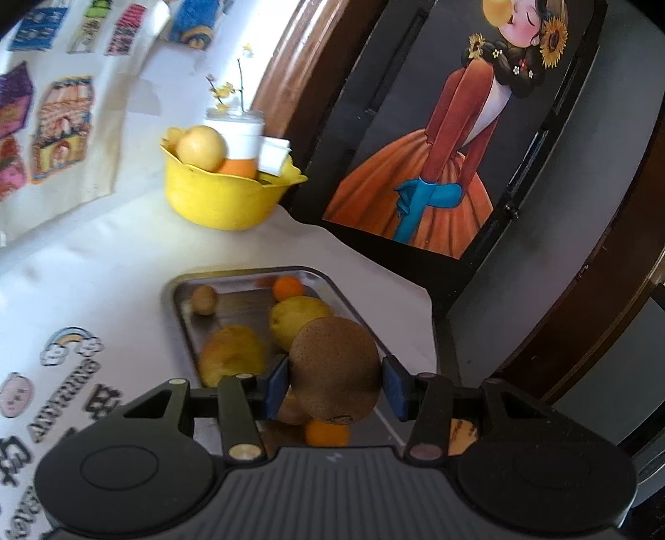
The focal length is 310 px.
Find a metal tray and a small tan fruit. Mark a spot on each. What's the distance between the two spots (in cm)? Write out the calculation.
Metal tray: pixel (332, 286), depth: about 37.4 cm
Small tan fruit: pixel (204, 299), depth: about 26.7 cm
Difference across the image: about 11.9 cm
Depth difference = 37.4 - 26.7 = 10.7 cm
Distance = sqrt(difference across the image^2 + depth difference^2) = sqrt(11.9^2 + 10.7^2) = 16.0 cm
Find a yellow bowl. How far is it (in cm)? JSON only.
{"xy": [224, 197], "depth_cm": 33.9}
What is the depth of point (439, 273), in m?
1.124
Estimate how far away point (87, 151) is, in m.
0.232
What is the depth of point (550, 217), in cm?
104.4
